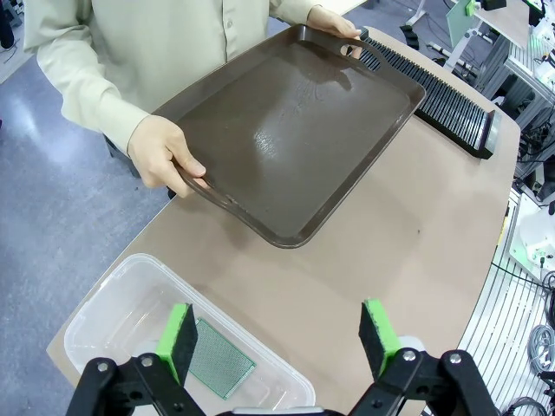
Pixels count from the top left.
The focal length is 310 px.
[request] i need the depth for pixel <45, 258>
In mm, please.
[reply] Depth: 1282 millimetres.
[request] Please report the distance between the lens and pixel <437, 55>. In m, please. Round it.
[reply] Estimated at 2.19 metres.
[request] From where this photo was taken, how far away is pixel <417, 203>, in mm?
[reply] I'd estimate 591 millimetres.
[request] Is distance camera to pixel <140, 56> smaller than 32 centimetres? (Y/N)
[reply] N
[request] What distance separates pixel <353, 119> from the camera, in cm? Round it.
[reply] Around 47 centimetres.
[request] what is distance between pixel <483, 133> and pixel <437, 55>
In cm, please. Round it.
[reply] It comes to 208 centimetres.
